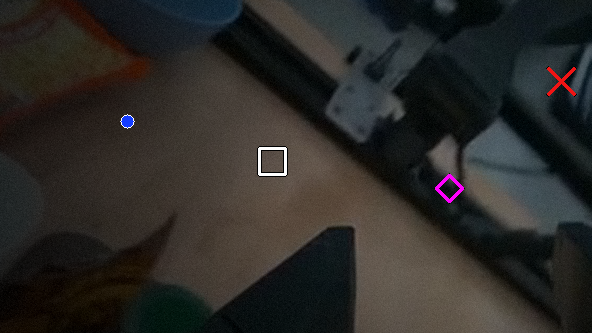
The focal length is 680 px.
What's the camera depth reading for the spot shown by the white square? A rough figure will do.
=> about 24 inches
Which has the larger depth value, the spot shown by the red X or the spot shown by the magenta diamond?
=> the spot shown by the red X
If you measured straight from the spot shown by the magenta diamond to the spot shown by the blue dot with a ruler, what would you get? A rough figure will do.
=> about 14 inches
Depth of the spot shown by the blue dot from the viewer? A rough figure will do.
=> about 21 inches
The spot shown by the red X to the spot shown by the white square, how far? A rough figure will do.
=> about 24 inches
